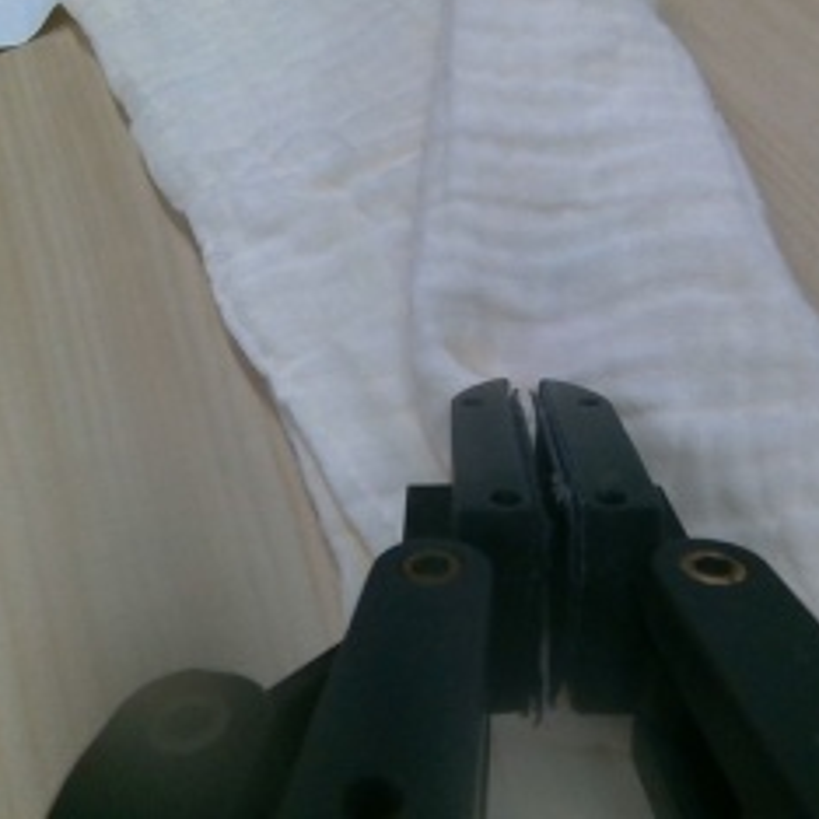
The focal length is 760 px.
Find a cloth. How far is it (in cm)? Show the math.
Location: (558, 225)
Endpoints: (299, 430), (762, 206)
Apparent size = sqrt((762 - 299)^2 + (430 - 206)^2) = 514 px
True size ≈ 8.8 cm
Depth = focal length * true size / apparent size = 760 * 8.8 / 514 = 13.0 cm
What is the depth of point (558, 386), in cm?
9.9
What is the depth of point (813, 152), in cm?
13.7
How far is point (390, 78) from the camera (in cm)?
16.7
